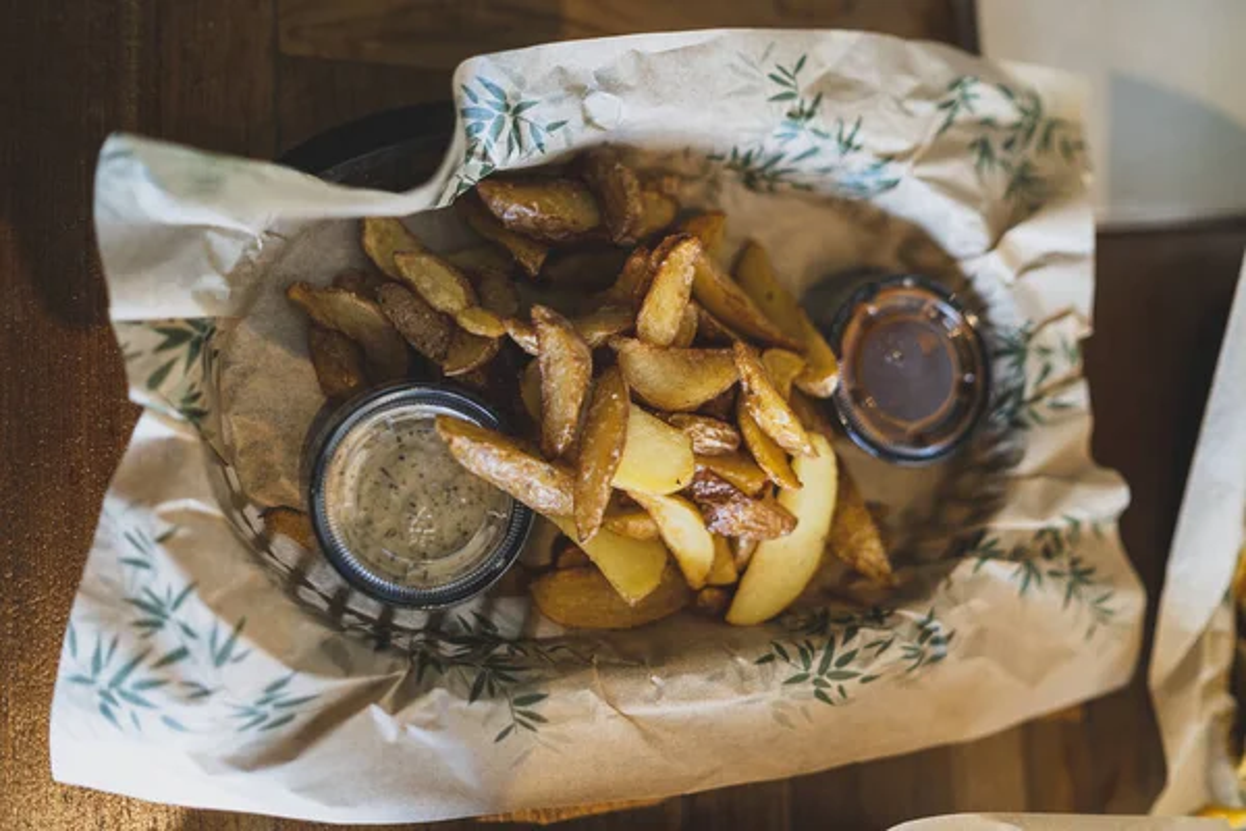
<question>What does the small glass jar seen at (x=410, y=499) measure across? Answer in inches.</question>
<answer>2.6in</answer>
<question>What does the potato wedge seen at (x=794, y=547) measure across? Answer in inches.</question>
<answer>0.7in</answer>
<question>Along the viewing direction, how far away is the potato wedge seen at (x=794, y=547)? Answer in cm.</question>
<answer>48.9cm</answer>
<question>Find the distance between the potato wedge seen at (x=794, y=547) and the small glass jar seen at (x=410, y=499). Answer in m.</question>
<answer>0.117m</answer>
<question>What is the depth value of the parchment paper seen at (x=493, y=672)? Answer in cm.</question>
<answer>46.7cm</answer>
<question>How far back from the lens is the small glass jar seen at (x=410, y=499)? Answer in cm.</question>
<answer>46.9cm</answer>
